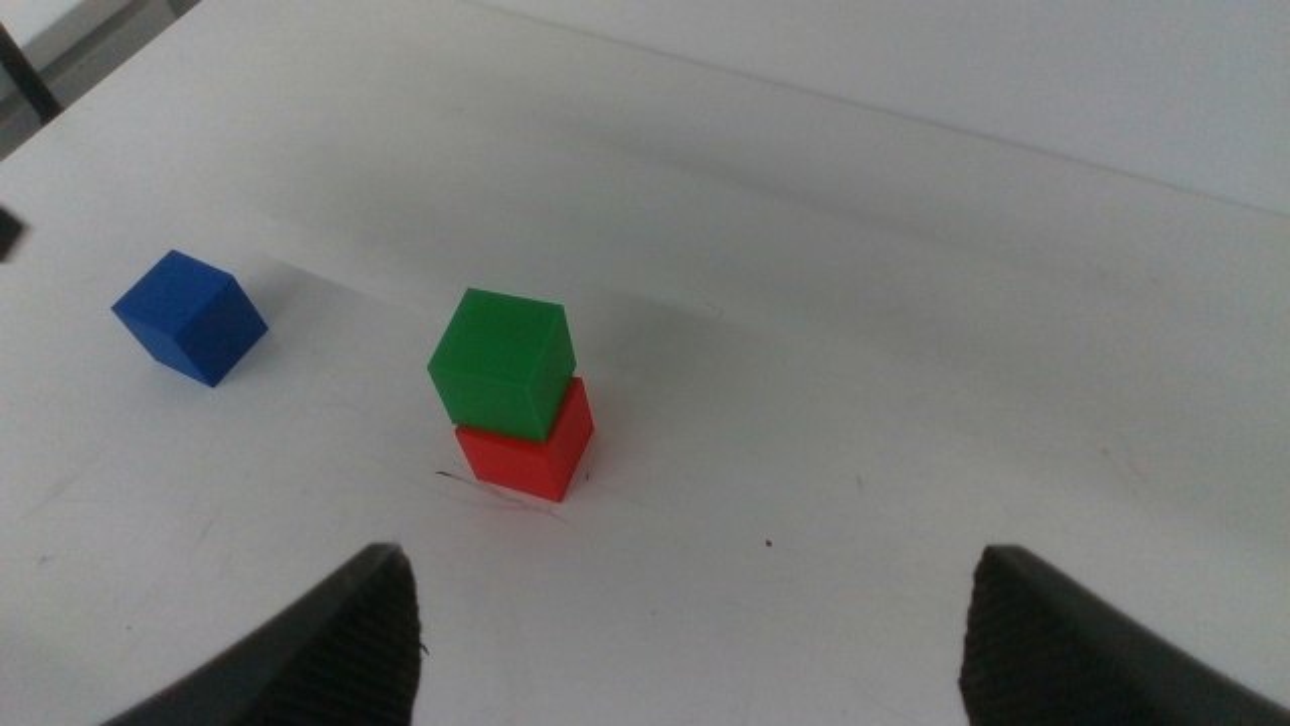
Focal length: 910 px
(1) If this photo were rotated 90 degrees counterclockwise, would the blue cube at pixel (x=186, y=309) end up below or above the red cube at pixel (x=531, y=466)?
Solution: Below.
(2) To drag the blue cube at pixel (x=186, y=309) toward the centre of the photo, which way should it be pulled, left or right?
Solution: Right.
